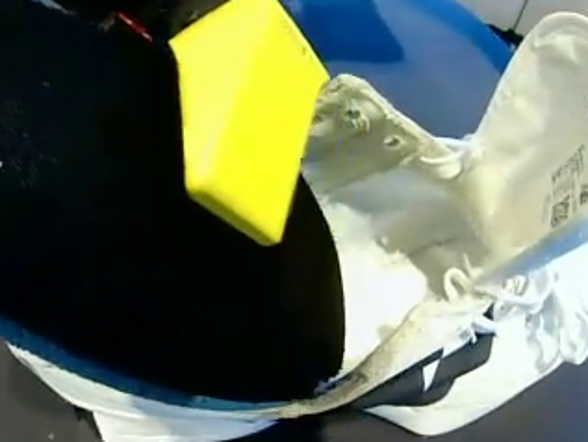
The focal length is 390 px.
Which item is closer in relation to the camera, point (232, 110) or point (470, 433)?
point (232, 110)

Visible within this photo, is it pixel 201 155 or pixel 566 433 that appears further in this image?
pixel 566 433

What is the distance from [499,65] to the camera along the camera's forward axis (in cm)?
39.4

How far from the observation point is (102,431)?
0.140 metres

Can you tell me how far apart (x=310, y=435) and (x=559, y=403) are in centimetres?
16.2

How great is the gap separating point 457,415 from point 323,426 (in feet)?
0.214

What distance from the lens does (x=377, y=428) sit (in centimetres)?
16.8

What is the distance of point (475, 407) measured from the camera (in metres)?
0.155

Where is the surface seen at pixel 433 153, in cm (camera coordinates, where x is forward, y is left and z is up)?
(12.3, -4.6, 2.4)

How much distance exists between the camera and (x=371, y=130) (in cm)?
11.7

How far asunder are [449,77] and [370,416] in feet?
1.061

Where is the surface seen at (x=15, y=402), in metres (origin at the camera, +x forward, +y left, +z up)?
(0.150, 0.145, -0.088)

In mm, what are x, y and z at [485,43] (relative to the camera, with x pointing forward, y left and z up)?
(425, -246, 239)

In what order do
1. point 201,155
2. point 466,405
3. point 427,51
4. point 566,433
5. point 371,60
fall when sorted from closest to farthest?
point 201,155
point 466,405
point 566,433
point 371,60
point 427,51

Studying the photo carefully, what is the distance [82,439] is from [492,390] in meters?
0.196

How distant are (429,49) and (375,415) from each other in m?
0.368

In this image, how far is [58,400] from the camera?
155 millimetres

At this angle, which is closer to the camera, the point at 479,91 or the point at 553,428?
the point at 553,428

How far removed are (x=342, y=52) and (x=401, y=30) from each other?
0.358ft

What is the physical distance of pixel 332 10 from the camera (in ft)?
1.336

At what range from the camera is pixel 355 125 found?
0.116m

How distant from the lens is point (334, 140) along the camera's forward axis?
0.123m

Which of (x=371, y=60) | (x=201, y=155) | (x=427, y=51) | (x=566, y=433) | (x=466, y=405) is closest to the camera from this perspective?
(x=201, y=155)
